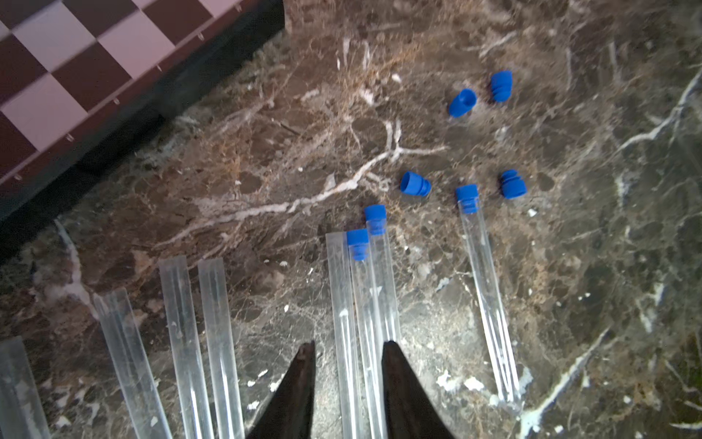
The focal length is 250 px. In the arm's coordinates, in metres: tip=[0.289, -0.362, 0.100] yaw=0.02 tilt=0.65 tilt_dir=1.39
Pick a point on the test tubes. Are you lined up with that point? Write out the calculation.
Test tubes: at (341, 304)
Going straight down, the gripper lands at: (328, 307)
Gap right in the image: about 0.010 m
Gap up in the image: about 0.002 m
Image right, in the arm's axes = (cos(yaw), sin(yaw)) = (cos(0.02), sin(0.02)) = (1.000, 0.020)
Image up, in the arm's axes = (-sin(yaw), cos(yaw)) = (-0.020, 1.000)
Move = gap right * image right + gap up * image up = 0.010 * (1.000, 0.020) + 0.002 * (-0.020, 1.000) = (0.010, 0.002) m
New position = tip + move = (0.289, -0.362) + (0.010, 0.002) = (0.299, -0.360) m
Length of the move = sqrt(0.010^2 + 0.002^2) = 0.010 m
Lined up (within 0.02 m)? 0.010 < 0.02, so yes
